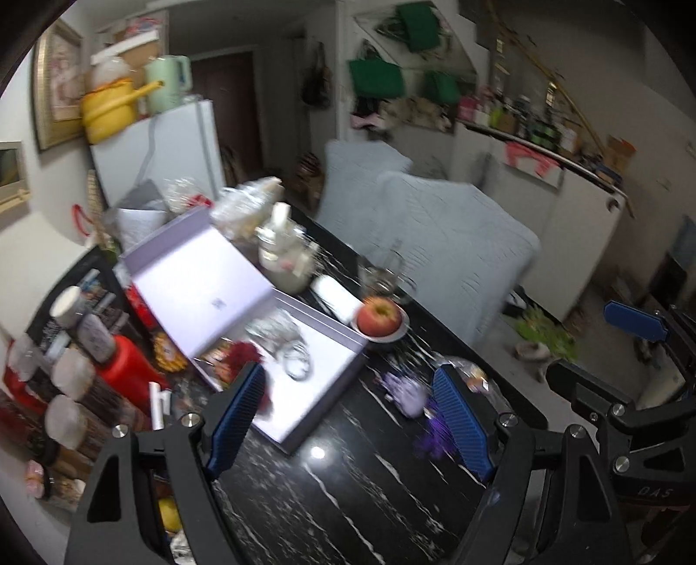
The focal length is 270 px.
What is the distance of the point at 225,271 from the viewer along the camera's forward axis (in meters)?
0.51

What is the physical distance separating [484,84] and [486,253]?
1.73 meters

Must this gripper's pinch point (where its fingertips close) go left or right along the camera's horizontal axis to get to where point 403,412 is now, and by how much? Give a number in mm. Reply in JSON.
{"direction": "right", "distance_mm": 88}

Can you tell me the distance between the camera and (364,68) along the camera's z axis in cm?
138.9

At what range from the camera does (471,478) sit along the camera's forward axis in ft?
1.00

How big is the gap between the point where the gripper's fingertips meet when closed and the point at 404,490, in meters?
0.32

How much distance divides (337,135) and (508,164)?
134.1 centimetres

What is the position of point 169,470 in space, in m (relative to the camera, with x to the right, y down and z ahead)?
(-0.049, 0.049, 0.050)

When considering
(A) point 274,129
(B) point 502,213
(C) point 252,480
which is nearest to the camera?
(C) point 252,480

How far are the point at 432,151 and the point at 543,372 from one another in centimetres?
193.1

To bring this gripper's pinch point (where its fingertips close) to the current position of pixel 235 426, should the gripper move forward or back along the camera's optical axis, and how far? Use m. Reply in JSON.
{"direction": "back", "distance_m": 0.050}

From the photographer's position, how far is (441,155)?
77.17 inches

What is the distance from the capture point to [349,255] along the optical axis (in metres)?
0.71

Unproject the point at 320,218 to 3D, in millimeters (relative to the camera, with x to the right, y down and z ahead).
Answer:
(-115, -338, 1154)

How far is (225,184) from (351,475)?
1.16m

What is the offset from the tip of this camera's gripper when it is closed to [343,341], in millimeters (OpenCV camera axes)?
(-6, 51, 353)

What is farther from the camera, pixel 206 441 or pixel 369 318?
pixel 369 318

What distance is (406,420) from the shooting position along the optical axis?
0.39 metres

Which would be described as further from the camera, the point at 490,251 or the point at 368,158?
the point at 368,158

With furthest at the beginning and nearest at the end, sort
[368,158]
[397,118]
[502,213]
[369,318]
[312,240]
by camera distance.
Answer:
[397,118] → [368,158] → [312,240] → [502,213] → [369,318]

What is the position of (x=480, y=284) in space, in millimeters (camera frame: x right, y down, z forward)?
(307, -24, 562)

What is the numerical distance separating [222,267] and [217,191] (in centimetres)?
69.2

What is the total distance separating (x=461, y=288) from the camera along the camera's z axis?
1.966ft

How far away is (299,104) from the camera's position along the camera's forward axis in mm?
2480

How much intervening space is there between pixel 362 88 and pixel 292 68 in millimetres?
1529

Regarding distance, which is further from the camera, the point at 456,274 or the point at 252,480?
the point at 456,274

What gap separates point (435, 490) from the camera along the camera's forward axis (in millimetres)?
299
